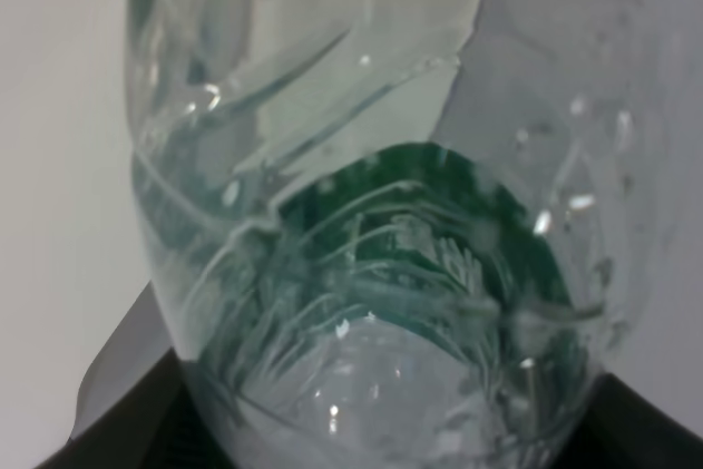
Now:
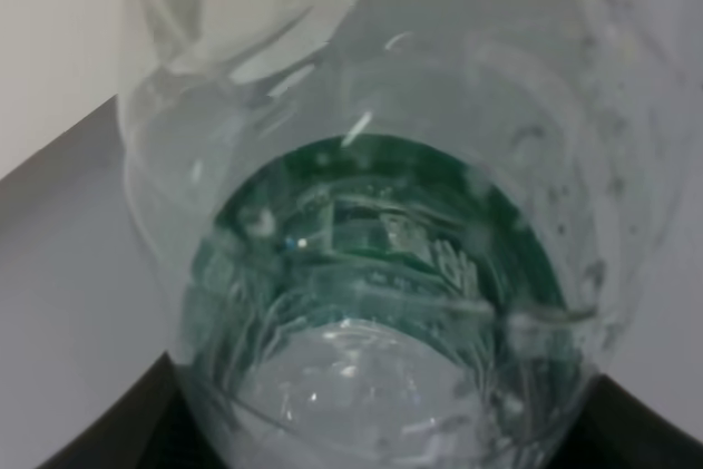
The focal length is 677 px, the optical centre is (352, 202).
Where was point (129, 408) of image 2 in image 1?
on the gripper
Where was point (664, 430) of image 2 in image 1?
on the gripper
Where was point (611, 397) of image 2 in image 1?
on the gripper
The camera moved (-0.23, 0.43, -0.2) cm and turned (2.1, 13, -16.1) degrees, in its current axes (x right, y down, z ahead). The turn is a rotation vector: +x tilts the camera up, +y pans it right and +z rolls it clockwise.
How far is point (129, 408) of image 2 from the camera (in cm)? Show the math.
In image 1: it moves with the camera, so can't triangulate
Estimated depth: about 9.8 cm
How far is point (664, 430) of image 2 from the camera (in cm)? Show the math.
In image 1: it moves with the camera, so can't triangulate
Estimated depth: about 9.1 cm
